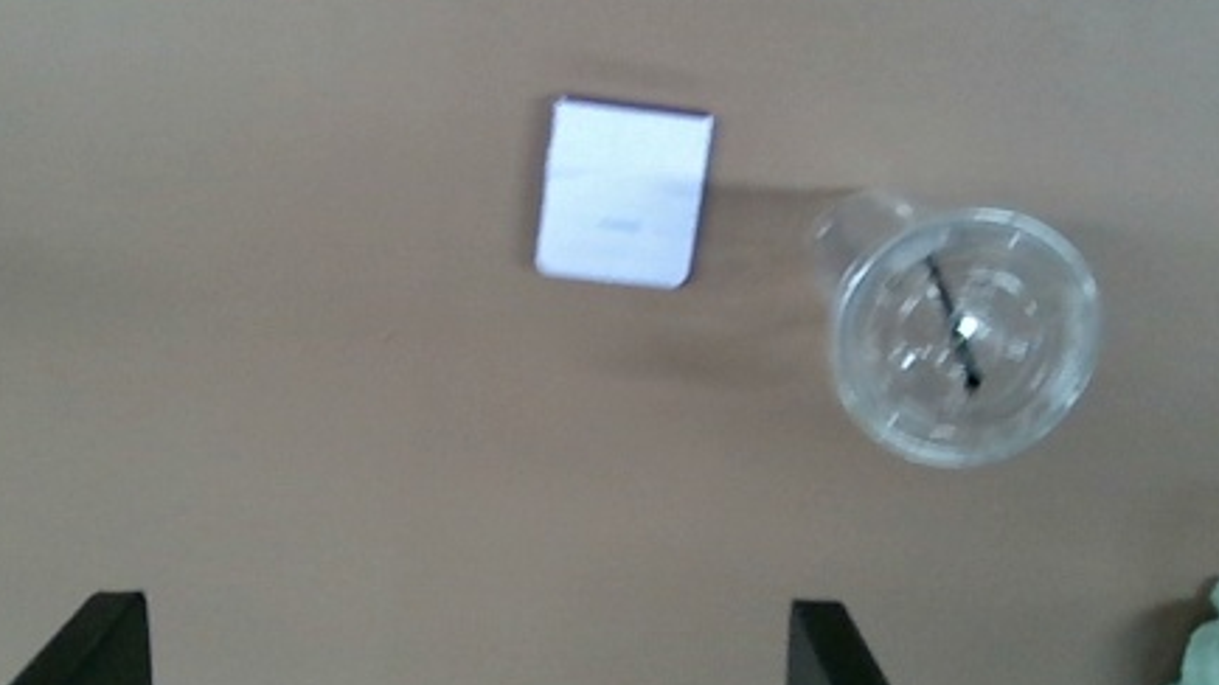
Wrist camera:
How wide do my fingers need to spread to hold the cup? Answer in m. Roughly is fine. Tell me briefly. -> It measures about 0.10 m.
